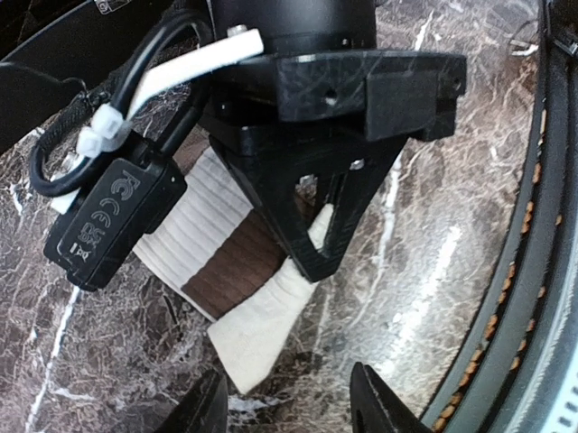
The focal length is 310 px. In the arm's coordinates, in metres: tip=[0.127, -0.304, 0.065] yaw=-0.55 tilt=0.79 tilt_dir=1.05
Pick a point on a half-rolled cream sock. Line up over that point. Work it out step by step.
Half-rolled cream sock: at (249, 336)
Spot straight below the gripper: (291, 362)
Offset right in the image: about -0.018 m
Offset up in the image: about 0.015 m
Image right, in the arm's axes = (cos(yaw), sin(yaw)) = (cos(-0.55), sin(-0.55)) = (0.853, -0.523)
Image up, in the arm's axes = (-sin(yaw), cos(yaw)) = (0.523, 0.853)
Move = offset right * image right + offset up * image up = -0.018 * (0.853, -0.523) + 0.015 * (0.523, 0.853) = (-0.008, 0.022) m
Goal = tip + move = (0.127, -0.304) + (-0.008, 0.022) = (0.119, -0.282) m
Length of the move = sqrt((-0.008)^2 + 0.022^2) = 0.023 m
Lined up before moving (within 0.02 m)? 0.023 >= 0.02, so no
